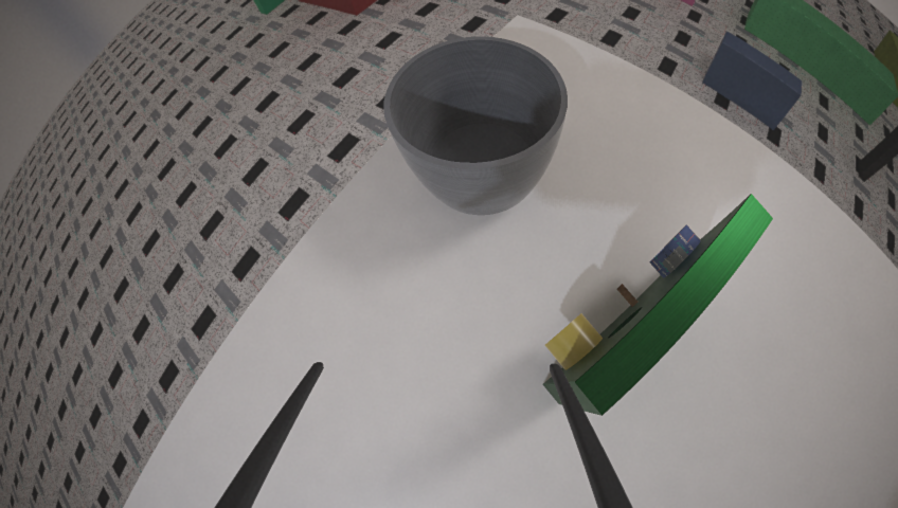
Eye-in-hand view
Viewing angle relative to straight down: 21 degrees
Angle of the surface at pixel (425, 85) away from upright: 5 degrees
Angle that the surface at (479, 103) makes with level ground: 77 degrees
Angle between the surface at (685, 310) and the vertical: 90 degrees
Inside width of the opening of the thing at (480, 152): 12.8 cm
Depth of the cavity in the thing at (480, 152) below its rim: 9.8 cm
